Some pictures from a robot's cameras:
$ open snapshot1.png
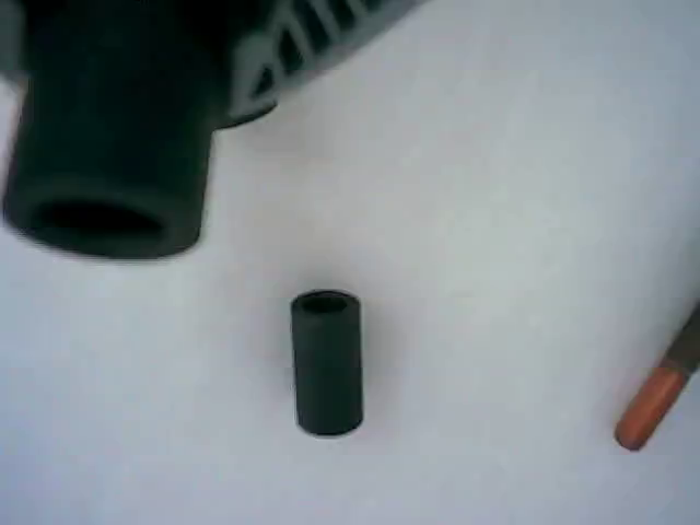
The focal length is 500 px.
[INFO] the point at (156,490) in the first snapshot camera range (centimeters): 25.1
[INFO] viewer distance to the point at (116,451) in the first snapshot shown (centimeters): 26.2
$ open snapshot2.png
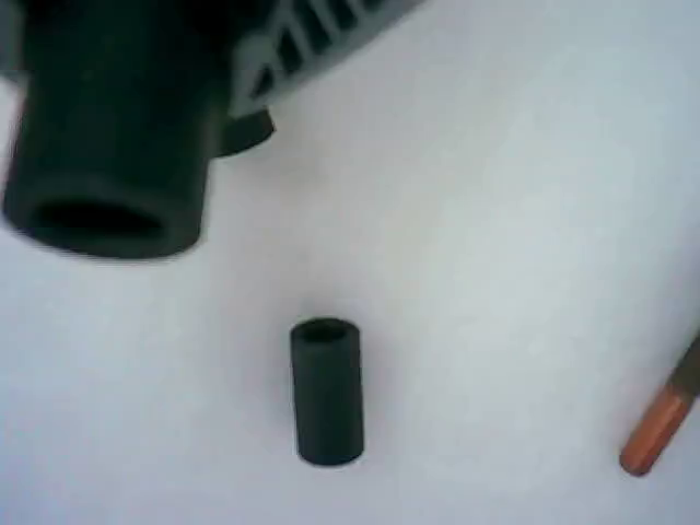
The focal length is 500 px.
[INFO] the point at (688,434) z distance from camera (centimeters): 22.1
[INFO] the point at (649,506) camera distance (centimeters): 21.5
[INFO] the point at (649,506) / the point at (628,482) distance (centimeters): 1.2
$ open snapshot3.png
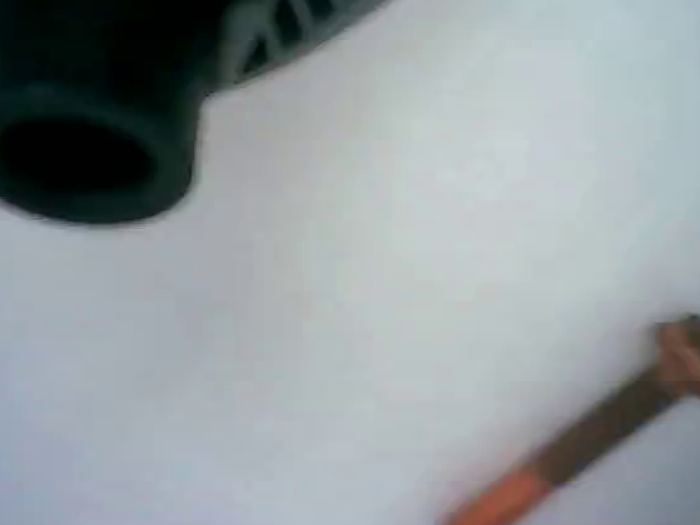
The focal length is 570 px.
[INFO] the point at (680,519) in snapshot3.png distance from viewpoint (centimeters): 20.5
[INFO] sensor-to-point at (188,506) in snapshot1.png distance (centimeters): 24.7
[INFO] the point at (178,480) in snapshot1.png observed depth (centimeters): 25.2
